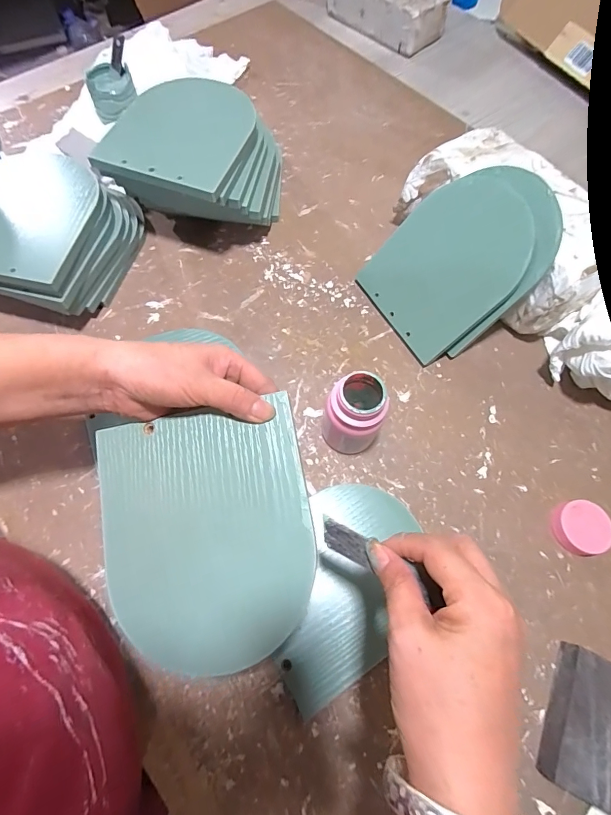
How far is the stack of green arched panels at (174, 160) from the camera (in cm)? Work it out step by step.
Edges: (88, 158), (280, 158)
Actual span ≈ 23.5 cm
Span in pixels = 280 - 88 = 192 px
Focal length ≈ 390 px
Depth = focal length × actual span / span in pixels = 390 × 23.5 / 192 = 47.7 cm
